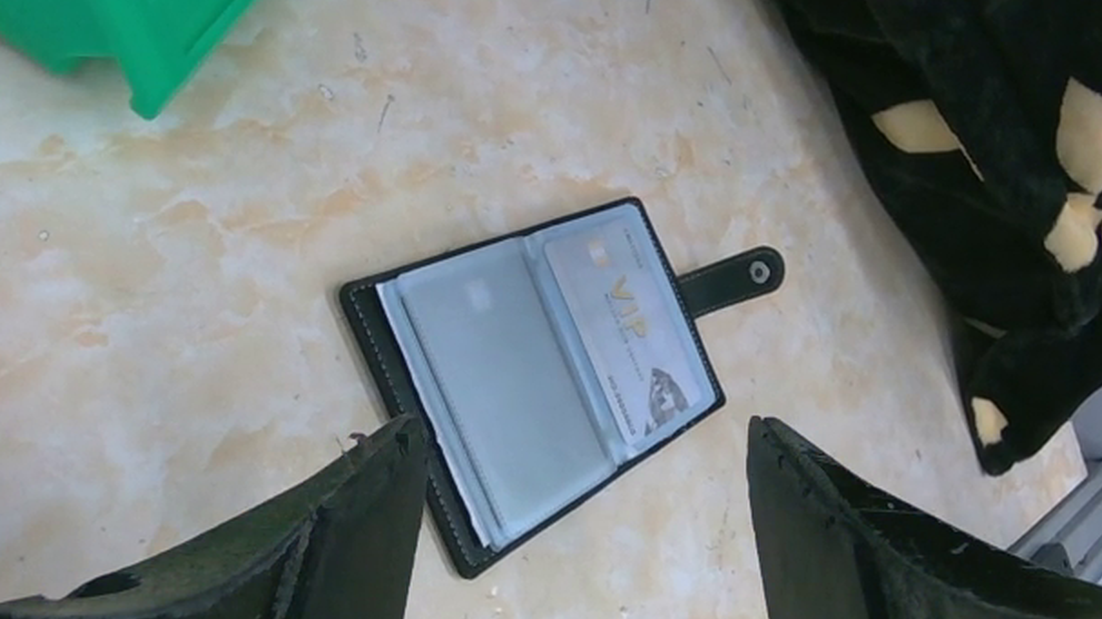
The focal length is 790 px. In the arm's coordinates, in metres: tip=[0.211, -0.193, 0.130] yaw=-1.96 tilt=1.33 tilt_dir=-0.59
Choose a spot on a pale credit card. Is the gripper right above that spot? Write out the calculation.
Pale credit card: pixel (638, 343)
Going straight down, the gripper lands at: (336, 519)
Error right in the picture: about 0.114 m
Error up in the picture: about 0.081 m
Picture right, in the arm's axes = (cos(yaw), sin(yaw)) = (cos(-1.96), sin(-1.96)) = (-0.379, -0.925)
Picture up, in the arm's axes = (-sin(yaw), cos(yaw)) = (0.925, -0.379)
Move = error right * picture right + error up * picture up = 0.114 * (-0.379, -0.925) + 0.081 * (0.925, -0.379) = (0.032, -0.136) m
Goal = tip + move = (0.211, -0.193) + (0.032, -0.136) = (0.243, -0.329) m
Distance to move = sqrt(0.032^2 + (-0.136)^2) = 0.140 m
Lined up (within 0.02 m)? 0.140 >= 0.02, so no
